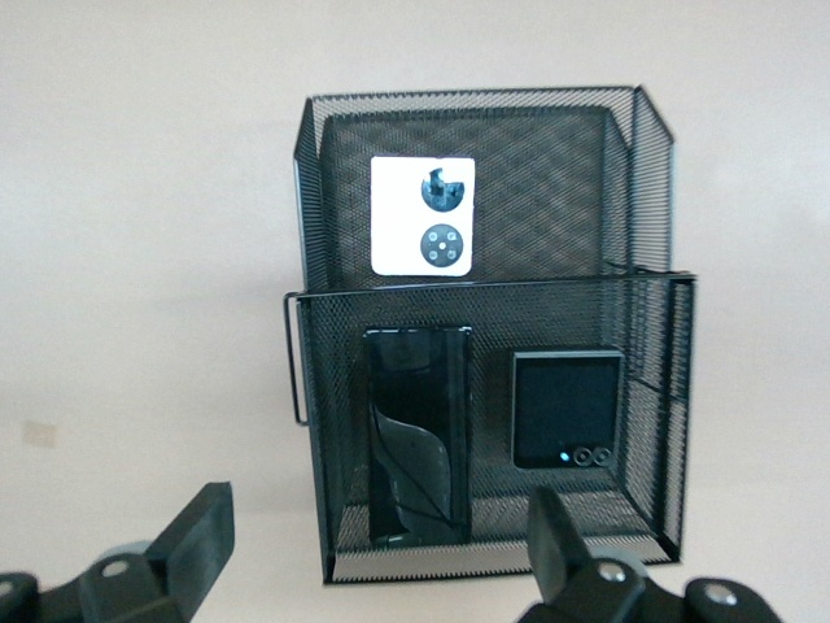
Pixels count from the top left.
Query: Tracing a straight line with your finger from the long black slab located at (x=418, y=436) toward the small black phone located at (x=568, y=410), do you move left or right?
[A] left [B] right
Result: B
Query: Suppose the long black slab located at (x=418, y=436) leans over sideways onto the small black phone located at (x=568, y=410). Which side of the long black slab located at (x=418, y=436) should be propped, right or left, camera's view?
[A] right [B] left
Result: A
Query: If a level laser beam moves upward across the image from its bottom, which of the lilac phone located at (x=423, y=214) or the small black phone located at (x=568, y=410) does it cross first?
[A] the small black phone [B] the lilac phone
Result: A
